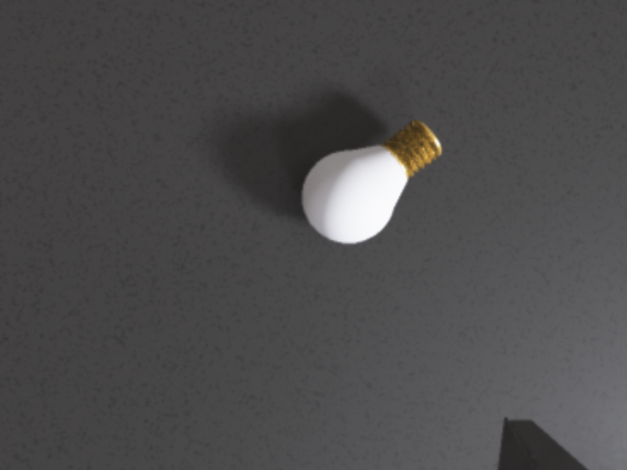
I want to know how far the surface at (186,14) is from the camera.
approximately 28.6 cm

Checking: how far is the bulb at (365,184) from my camera right now?
approximately 26.7 cm

Say the depth of the surface at (575,167).
approximately 30.6 cm

Distance of the surface at (126,29) from camera < 13 cm? (Y/N)
N

Is the surface at (336,149) more distant from the camera than 50 cm? (Y/N)
N

Measure the straight-line distance from the surface at (336,149) to the bulb at (365,184).
approximately 3.1 cm

Depth to the surface at (593,257), please.
approximately 30.7 cm

the depth at the surface at (603,51)?
approximately 30.8 cm

